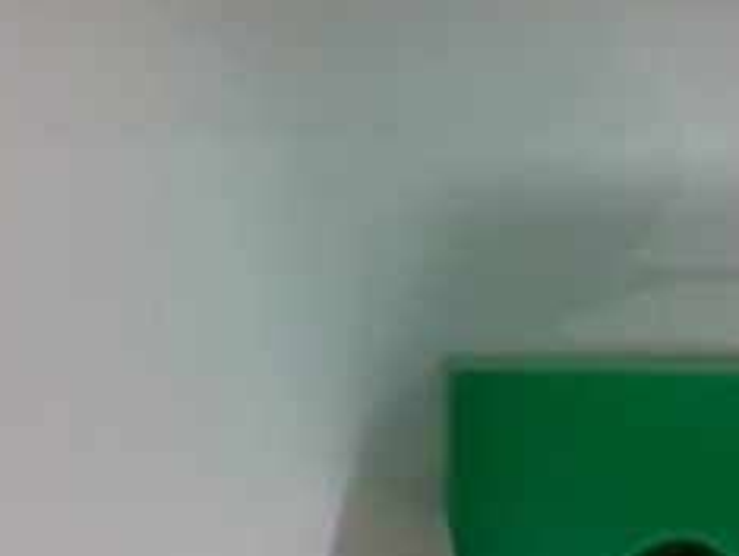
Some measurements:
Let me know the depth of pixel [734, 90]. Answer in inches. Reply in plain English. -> Along the camera's viewing axis, pixel [734, 90] is 5.9 inches out.
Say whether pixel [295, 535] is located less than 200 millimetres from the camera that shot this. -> yes
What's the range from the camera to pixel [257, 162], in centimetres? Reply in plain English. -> In this image, the depth of pixel [257, 162] is roughly 15.3 centimetres.
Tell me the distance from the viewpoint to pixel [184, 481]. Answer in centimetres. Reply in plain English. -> Along the camera's viewing axis, pixel [184, 481] is 15.4 centimetres out.
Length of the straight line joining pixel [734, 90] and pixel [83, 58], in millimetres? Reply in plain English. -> distance from pixel [734, 90] to pixel [83, 58] is roughly 102 millimetres
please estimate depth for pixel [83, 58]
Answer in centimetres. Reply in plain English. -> The range from the camera to pixel [83, 58] is 15.3 centimetres.
